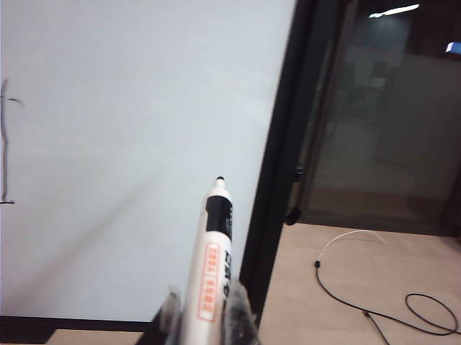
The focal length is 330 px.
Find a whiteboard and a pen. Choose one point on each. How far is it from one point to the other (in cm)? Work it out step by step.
Whiteboard: at (130, 144), depth: about 34.0 cm
Pen: at (210, 267), depth: about 9.6 cm
Offset across the image: about 11.6 cm
Depth offset = 34.0 - 9.6 = 24.4 cm
Distance = sqrt(offset across the image^2 + depth offset^2) = sqrt(11.6^2 + 24.4^2) = 27.0 cm
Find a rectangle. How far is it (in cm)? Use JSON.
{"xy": [3, 144], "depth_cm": 32.8}
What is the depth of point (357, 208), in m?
2.312
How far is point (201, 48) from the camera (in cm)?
31.5
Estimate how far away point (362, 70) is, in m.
1.975
